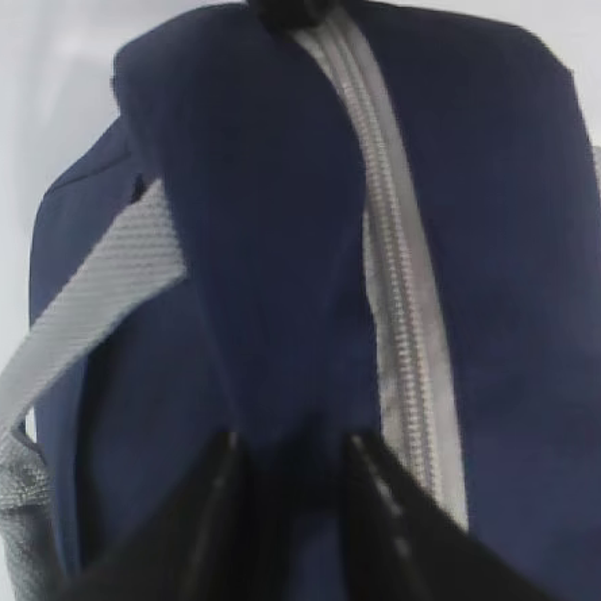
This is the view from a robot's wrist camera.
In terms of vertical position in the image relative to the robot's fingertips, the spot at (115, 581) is further down.
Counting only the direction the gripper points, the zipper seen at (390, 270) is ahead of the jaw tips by 0.6in.
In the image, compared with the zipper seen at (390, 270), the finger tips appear lower.
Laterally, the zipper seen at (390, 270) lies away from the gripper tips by 0.7in to the right.
